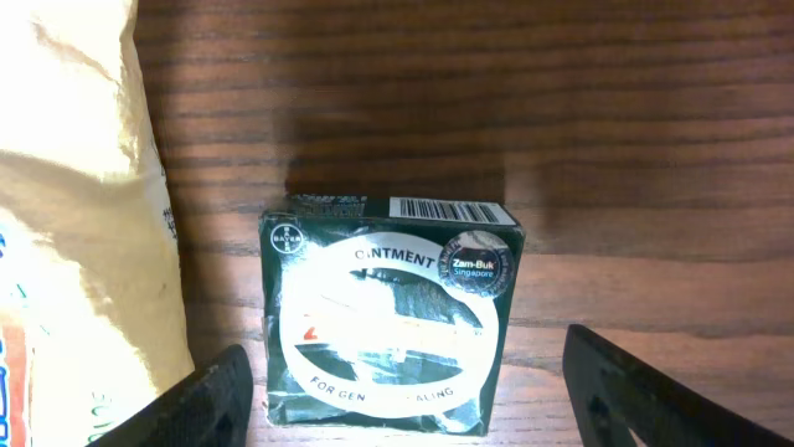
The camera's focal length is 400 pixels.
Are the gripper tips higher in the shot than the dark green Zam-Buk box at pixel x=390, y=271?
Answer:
no
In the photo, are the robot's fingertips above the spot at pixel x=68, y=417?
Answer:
yes
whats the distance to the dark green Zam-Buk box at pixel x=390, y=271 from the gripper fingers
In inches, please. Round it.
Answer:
roughly 1 inch
